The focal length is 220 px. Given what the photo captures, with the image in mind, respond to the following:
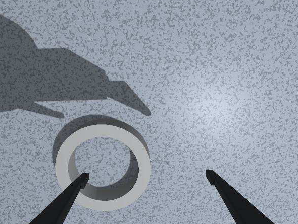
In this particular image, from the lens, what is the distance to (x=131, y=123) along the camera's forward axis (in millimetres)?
249

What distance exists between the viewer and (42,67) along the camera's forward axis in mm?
232

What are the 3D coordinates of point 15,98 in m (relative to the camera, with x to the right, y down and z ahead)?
(-0.146, -0.015, 0.238)

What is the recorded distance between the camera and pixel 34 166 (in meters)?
0.257

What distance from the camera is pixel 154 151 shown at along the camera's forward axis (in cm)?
25.8

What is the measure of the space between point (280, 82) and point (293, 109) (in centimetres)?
3.7

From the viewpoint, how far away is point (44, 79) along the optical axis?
235 mm

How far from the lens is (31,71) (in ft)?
0.763

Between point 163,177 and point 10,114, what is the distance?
190mm

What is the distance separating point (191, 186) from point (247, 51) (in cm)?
17.1

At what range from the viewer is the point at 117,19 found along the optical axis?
0.735 feet

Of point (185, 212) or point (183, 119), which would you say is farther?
point (185, 212)

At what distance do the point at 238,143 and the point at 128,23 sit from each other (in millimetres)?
185

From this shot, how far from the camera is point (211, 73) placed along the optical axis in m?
0.240

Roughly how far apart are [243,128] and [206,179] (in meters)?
0.076

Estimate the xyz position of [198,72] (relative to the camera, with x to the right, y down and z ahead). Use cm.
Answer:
(5.5, -4.3, 23.9)

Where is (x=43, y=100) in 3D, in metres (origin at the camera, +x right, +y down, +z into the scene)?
(-0.116, -0.013, 0.240)

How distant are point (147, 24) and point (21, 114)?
0.170 m

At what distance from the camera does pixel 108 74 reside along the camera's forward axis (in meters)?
0.236
